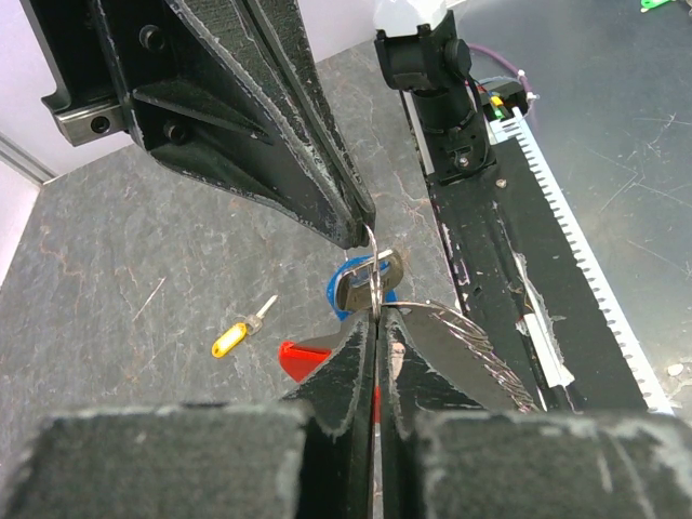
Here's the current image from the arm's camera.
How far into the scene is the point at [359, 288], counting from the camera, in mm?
The depth is 146 millimetres.
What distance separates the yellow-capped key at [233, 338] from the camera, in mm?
The depth is 535 millimetres.
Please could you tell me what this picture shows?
It shows a close view past dark gripper jaws towards a grey surface with a yellow-tagged key, blue and red items, and black robotic equipment around them.
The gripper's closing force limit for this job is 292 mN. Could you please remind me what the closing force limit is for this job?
292 mN
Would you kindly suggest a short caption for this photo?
Robot gripper above keys on a grey surface
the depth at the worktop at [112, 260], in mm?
I'd say 715 millimetres.
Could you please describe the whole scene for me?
Dark gripper jaws at the bottom of the view point over a grey, stone-patterned surface, where a yellow-tagged key lies beside blue and red items with metal parts. A worn black mechanical arm hangs in from the upper left. On the right, a black rail with a white toothed strip runs beside another grey surface, with a black mechanism and some wiring near the top.
